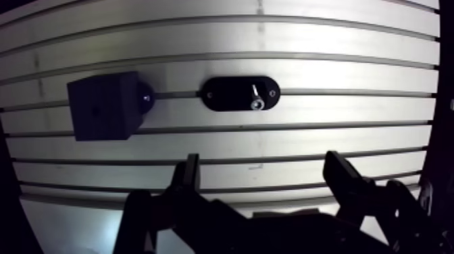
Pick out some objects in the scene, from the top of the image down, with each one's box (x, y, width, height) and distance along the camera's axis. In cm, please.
- dark blue box: [68, 72, 75, 69]; 28.2 cm
- black oval plate: [199, 76, 81, 35]; 33.5 cm

